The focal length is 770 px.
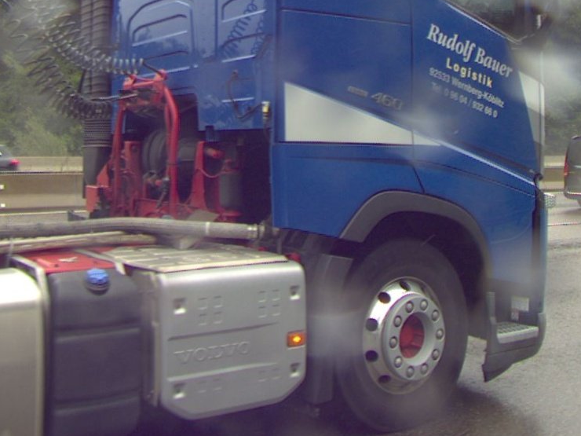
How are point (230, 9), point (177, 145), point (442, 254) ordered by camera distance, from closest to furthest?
point (230, 9) < point (177, 145) < point (442, 254)

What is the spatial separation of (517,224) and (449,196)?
0.58 metres

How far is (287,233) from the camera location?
365 cm

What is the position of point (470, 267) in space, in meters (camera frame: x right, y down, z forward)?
(0.97, 0.25, 4.39)

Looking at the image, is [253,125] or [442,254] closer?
[253,125]

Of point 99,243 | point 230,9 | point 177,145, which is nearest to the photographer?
point 230,9

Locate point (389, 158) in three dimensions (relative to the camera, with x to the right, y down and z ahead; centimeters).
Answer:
(50, -30, 401)

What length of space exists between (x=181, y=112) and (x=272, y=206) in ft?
2.32

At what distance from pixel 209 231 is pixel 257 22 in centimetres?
98

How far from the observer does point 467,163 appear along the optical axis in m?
4.37

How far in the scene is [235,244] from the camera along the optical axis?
3.68 meters

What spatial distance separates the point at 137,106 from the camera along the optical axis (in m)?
4.14

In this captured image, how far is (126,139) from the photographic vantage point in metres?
4.30

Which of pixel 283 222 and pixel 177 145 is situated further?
pixel 177 145

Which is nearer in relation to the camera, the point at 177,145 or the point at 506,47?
the point at 177,145

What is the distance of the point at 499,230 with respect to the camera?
4.59 meters

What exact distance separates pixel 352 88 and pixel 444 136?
70 centimetres

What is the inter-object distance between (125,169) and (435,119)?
1692 mm

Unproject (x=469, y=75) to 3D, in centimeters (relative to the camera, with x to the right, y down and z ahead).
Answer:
(99, -76, 435)

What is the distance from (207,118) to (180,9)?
1.97 ft

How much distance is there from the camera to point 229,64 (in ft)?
11.5

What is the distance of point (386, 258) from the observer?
13.7 ft

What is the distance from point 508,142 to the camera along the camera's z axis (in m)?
4.60
